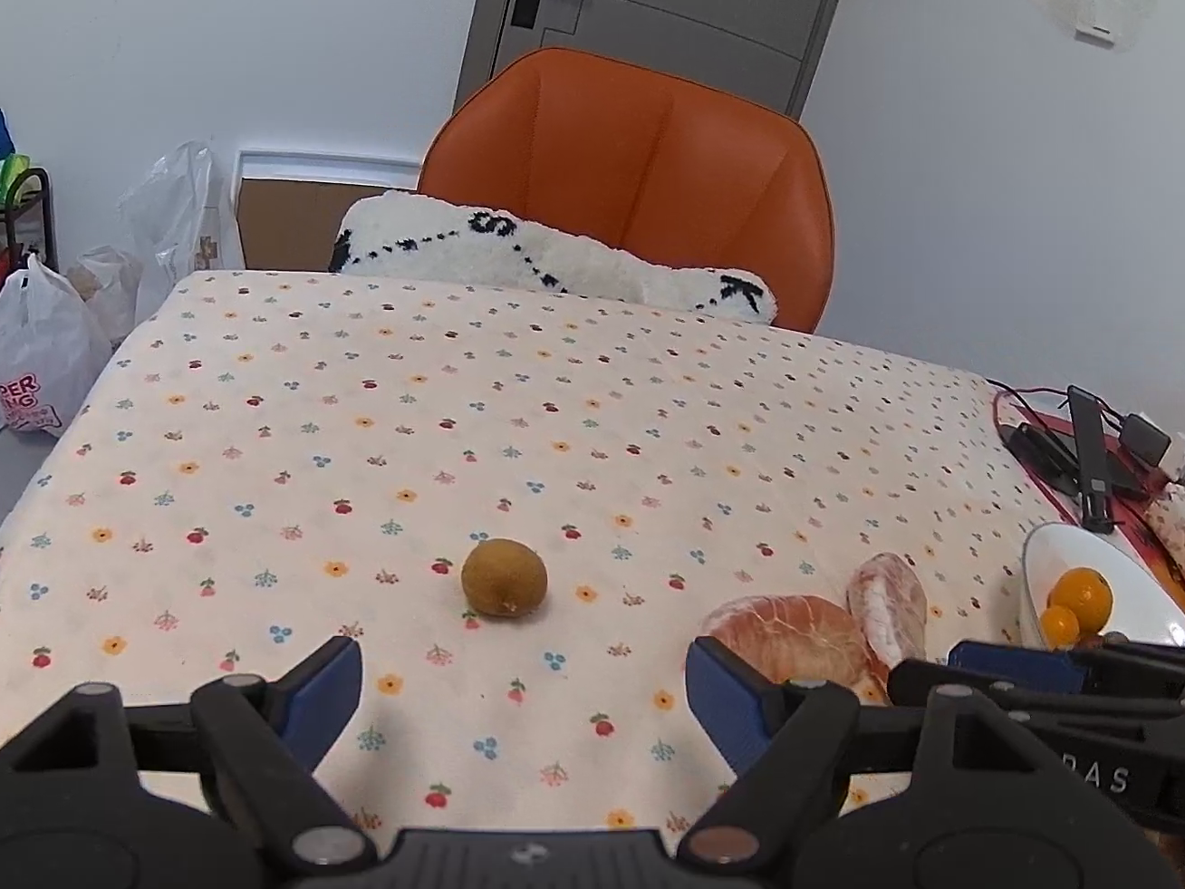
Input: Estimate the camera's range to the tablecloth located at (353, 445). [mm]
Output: 278 millimeters.
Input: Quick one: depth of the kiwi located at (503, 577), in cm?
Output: 21.4 centimeters.
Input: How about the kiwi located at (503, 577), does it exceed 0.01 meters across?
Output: Yes.
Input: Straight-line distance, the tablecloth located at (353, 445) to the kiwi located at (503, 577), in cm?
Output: 10.3 centimeters.
